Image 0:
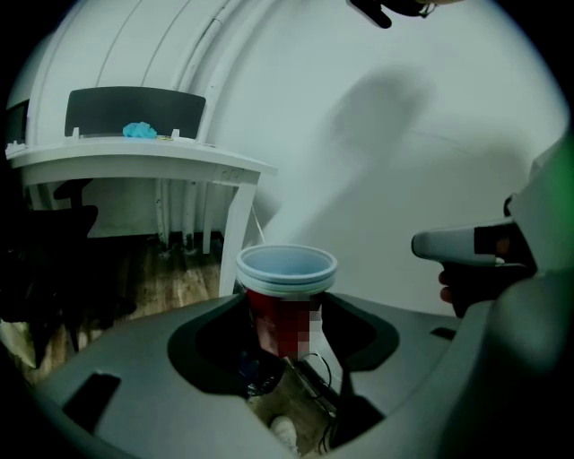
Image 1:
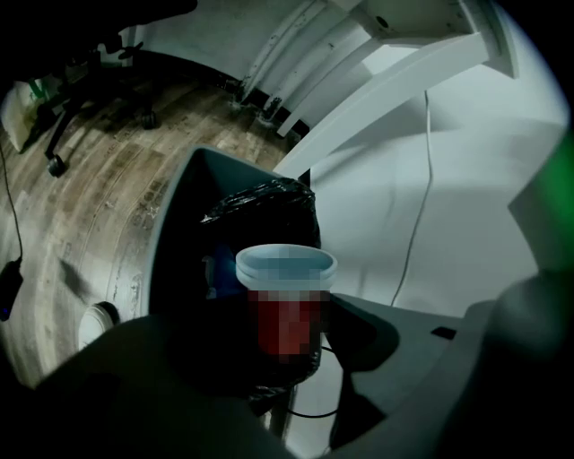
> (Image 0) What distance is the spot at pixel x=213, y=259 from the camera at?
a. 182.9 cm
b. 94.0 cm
b.
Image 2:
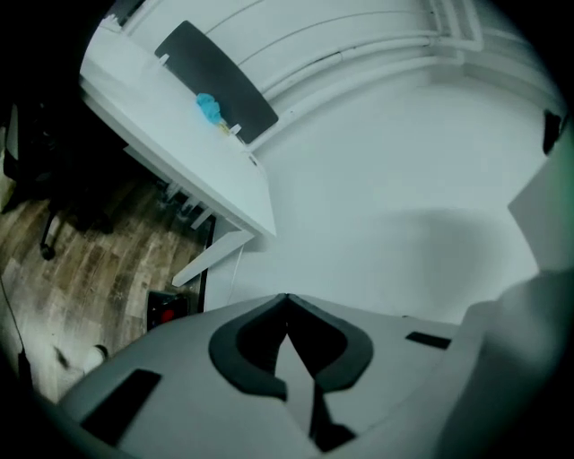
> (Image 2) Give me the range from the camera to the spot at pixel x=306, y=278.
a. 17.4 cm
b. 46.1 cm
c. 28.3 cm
b.
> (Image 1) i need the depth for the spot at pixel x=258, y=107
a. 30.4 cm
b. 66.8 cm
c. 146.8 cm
b.
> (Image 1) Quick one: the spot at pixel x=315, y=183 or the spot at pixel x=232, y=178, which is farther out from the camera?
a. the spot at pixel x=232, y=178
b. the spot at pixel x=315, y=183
b.
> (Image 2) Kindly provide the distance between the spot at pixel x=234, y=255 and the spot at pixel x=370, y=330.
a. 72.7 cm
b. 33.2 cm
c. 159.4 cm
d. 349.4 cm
a.
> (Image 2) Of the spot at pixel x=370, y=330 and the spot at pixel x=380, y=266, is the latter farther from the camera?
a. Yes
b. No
a.
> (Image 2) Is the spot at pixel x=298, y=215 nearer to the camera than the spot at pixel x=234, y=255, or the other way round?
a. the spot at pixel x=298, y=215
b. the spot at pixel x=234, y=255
a.
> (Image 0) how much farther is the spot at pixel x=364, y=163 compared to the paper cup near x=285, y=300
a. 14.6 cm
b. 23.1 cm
b.
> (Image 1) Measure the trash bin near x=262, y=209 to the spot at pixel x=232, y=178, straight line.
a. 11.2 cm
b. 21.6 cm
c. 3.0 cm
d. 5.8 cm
d.
